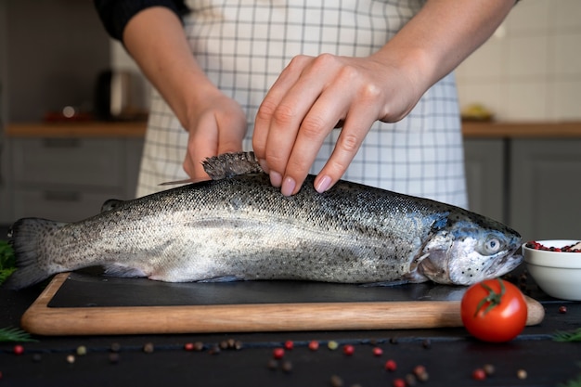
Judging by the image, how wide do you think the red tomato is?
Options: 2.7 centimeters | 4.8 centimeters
4.8 centimeters
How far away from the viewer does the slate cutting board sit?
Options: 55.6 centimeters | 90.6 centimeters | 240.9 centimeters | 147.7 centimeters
90.6 centimeters
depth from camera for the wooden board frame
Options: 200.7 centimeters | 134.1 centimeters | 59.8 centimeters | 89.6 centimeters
89.6 centimeters
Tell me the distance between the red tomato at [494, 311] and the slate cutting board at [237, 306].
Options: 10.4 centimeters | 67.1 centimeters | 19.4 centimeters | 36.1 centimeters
19.4 centimeters
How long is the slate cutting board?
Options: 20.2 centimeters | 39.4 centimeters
39.4 centimeters
